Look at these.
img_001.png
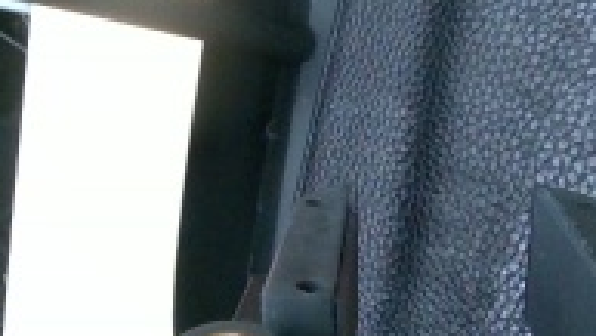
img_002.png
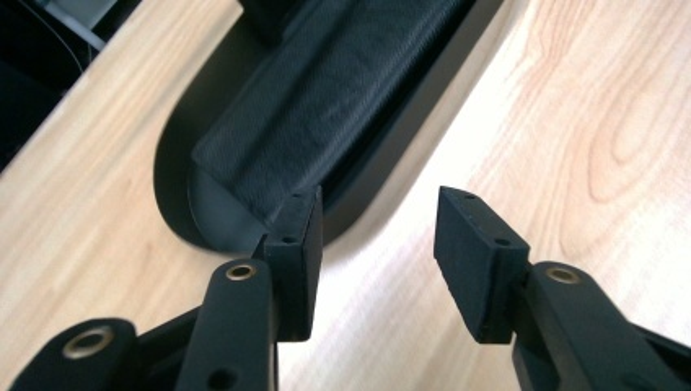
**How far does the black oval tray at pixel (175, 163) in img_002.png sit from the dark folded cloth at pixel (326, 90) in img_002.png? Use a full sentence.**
In the real scene, the dark folded cloth at pixel (326, 90) in img_002.png and the black oval tray at pixel (175, 163) in img_002.png are separated by 0.113 m, point to point.

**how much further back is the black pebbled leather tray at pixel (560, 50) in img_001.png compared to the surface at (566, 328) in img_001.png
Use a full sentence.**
The additional distance from the camera to the black pebbled leather tray at pixel (560, 50) in img_001.png, beyond the surface at (566, 328) in img_001.png, is 0.048 m.

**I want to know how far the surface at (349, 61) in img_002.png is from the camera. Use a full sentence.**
The photo places the surface at (349, 61) in img_002.png at a depth of 0.214 m.

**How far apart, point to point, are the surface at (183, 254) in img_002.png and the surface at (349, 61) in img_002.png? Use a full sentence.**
A straight line from the surface at (183, 254) in img_002.png to the surface at (349, 61) in img_002.png would be 0.164 m long.

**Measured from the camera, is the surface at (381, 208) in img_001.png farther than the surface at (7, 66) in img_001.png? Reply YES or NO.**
NO

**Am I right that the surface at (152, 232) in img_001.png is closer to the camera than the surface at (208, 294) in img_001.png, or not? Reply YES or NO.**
NO

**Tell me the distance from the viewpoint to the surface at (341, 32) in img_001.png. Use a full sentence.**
The estimated depth of the surface at (341, 32) in img_001.png from the camera is 0.179 m.

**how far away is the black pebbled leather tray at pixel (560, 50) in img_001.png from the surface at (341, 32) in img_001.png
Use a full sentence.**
The surface at (341, 32) in img_001.png and the black pebbled leather tray at pixel (560, 50) in img_001.png sit about 0.064 m from each other.

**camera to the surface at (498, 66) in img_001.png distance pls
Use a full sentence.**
The depth at the surface at (498, 66) in img_001.png is 0.143 m.

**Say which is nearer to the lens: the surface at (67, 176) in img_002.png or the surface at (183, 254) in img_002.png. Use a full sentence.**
In the depth comparison of the surface at (67, 176) in img_002.png and the surface at (183, 254) in img_002.png, the closer one is the surface at (183, 254) in img_002.png.

